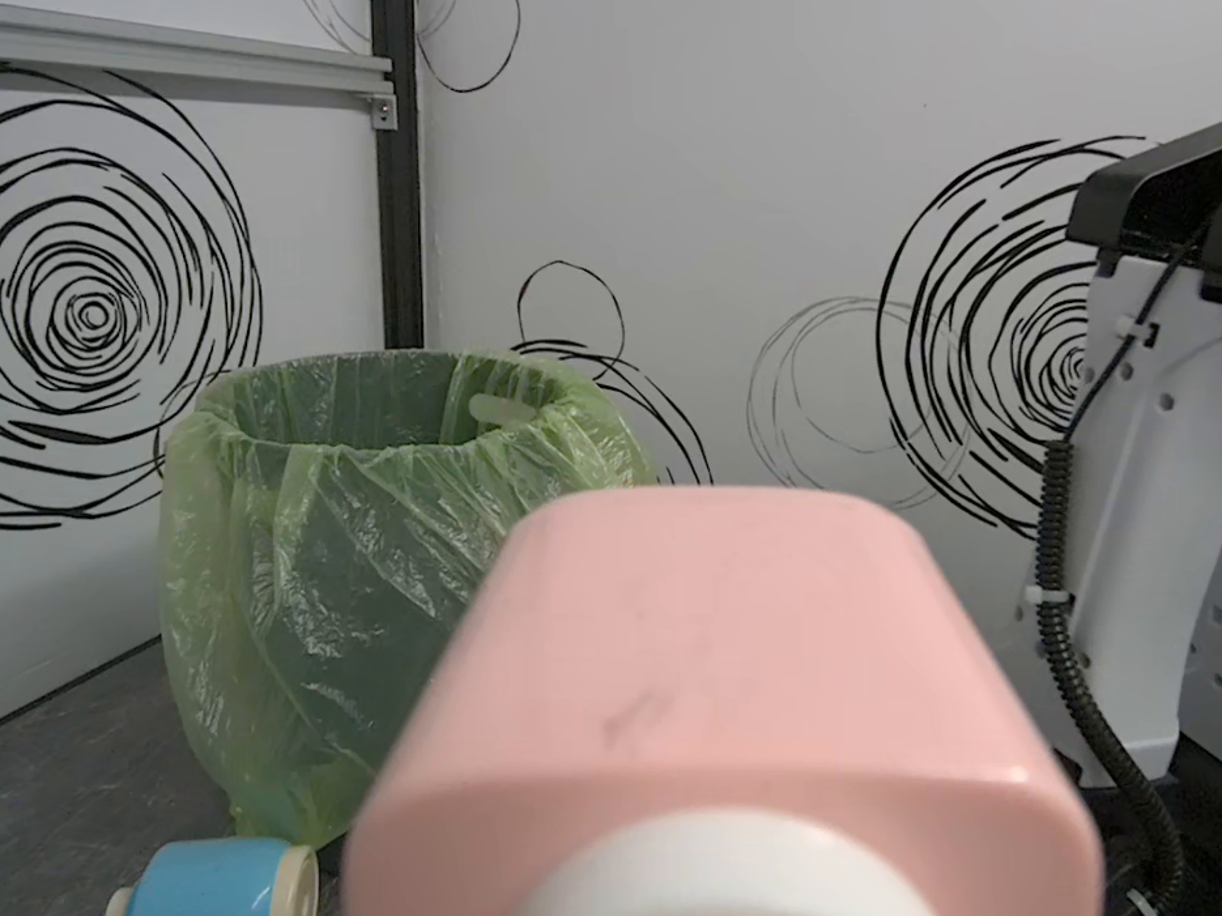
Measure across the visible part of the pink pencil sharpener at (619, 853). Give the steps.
Physical size ≈ 5.7 cm
Edge pixels: (346, 853), (1102, 853)
Size in pixels = 1102 − 346 = 756 px
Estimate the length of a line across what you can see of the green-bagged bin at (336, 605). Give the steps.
Physical size ≈ 26.4 cm
Edge pixels: (180, 718), (499, 357)
Size in pixels = √((499 − 180)² + (718 − 357)²) = 482 px
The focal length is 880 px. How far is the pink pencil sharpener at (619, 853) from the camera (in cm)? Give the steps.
Depth = focal length × physical size / size in pixels = 880 × 5.7 / 756 = 6.6 cm
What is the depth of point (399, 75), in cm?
85.7
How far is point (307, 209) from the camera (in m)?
0.813
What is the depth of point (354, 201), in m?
0.865
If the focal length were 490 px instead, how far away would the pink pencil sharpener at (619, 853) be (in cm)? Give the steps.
Depth = focal length × physical size / size in pixels = 490 × 5.7 / 756 = 3.7 cm
